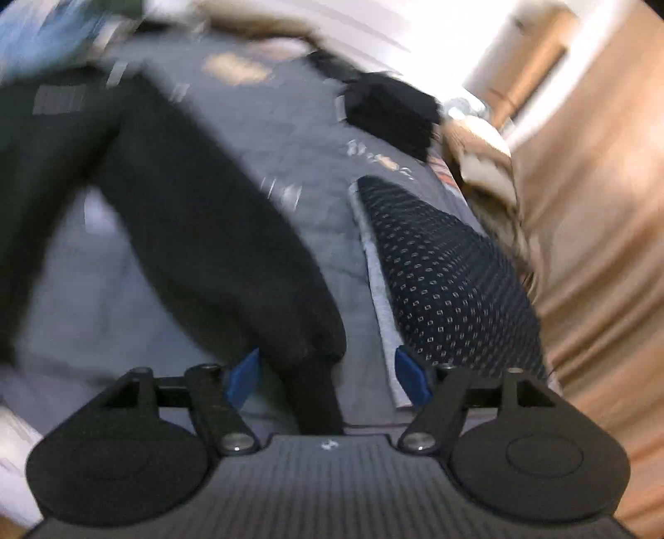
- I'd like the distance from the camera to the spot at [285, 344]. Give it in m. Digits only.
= 0.219
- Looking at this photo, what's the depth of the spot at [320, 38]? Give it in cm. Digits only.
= 131.6
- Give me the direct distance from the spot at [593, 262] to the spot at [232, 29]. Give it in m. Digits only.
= 1.769
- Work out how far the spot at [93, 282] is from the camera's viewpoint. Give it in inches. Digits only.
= 8.1
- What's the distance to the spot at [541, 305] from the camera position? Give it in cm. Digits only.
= 97.7
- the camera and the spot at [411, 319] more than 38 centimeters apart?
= No
